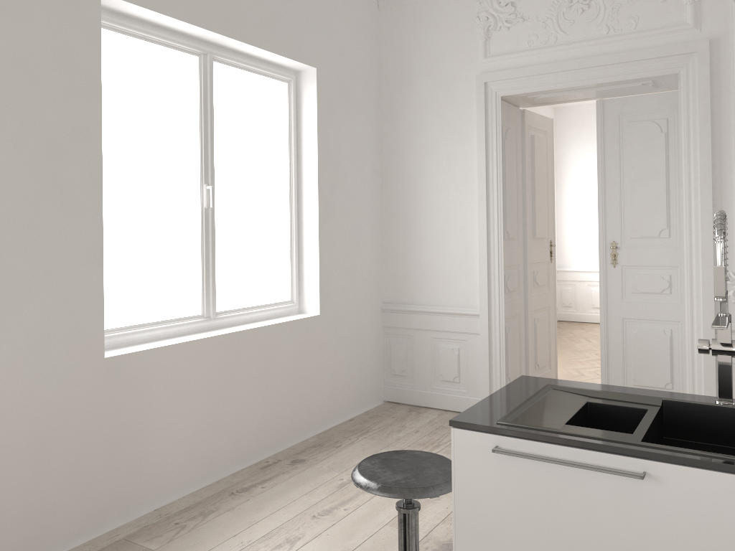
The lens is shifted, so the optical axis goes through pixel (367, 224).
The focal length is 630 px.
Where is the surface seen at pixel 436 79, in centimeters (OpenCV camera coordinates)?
(55, -115, 504)

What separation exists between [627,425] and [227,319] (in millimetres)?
2651

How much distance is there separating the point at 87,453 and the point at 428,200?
3.04 meters

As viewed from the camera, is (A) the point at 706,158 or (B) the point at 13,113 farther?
(A) the point at 706,158

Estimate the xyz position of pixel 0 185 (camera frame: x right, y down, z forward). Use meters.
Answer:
(-1.54, -0.16, 2.66)

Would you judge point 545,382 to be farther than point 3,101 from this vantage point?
No

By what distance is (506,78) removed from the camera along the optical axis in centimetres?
468

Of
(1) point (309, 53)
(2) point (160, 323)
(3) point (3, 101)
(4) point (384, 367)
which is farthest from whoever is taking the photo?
(4) point (384, 367)

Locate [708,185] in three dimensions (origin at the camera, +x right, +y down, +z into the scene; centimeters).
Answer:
(214, -25, 398)

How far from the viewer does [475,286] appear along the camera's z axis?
4860 millimetres

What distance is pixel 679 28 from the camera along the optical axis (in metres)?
4.09

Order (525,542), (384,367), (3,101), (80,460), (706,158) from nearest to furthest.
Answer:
(525,542)
(3,101)
(80,460)
(706,158)
(384,367)

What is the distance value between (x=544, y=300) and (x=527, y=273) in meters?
0.44

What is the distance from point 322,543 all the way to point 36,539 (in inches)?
48.9

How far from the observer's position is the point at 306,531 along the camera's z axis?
9.83 feet

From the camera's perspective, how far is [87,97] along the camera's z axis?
3.01 metres

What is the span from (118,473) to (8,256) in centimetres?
121

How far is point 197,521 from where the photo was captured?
3118 millimetres

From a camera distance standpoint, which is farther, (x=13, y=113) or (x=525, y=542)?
(x=13, y=113)

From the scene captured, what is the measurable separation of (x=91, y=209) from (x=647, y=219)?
3.80 meters

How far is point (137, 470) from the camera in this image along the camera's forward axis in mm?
3208

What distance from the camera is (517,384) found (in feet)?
7.10

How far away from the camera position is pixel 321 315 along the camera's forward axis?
179 inches
